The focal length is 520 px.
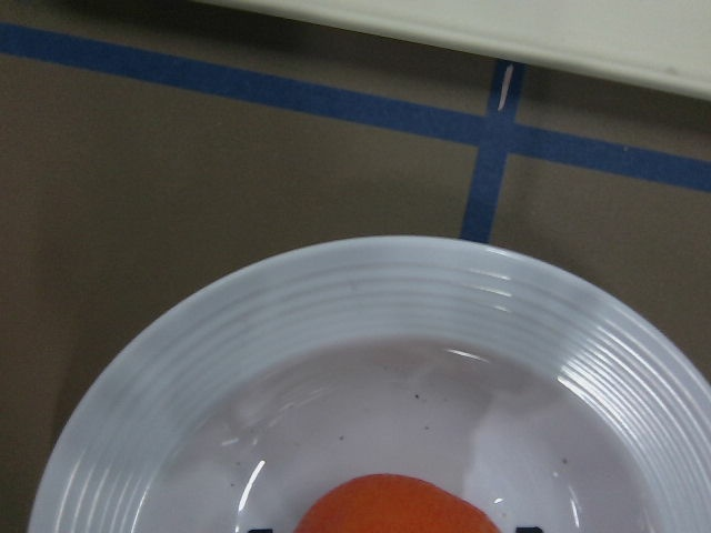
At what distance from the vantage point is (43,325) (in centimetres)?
17.7

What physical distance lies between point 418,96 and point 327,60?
0.106ft

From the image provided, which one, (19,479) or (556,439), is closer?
(556,439)

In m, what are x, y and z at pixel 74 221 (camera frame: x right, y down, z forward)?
(-0.095, -0.016, 0.175)

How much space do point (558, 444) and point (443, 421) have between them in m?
0.036

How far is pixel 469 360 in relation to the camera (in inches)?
6.03

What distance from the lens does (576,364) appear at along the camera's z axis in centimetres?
14.6

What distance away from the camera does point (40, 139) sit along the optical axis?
0.173m

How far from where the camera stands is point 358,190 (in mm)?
174

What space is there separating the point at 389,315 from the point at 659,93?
11.9 cm

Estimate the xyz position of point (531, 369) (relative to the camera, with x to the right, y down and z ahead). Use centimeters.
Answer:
(5.0, 2.9, 14.9)

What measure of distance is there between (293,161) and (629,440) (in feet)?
0.437

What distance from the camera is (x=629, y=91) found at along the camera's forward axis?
171mm

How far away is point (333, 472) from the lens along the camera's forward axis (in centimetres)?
17.2

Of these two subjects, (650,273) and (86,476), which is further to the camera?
(650,273)

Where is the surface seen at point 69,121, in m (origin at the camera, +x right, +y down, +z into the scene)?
(-0.096, -0.050, 0.173)

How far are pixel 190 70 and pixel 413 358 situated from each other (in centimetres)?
11.9

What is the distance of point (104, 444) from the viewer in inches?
5.66

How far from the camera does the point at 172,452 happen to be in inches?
5.95

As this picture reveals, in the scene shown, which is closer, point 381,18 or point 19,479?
point 381,18

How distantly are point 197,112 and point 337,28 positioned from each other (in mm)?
54
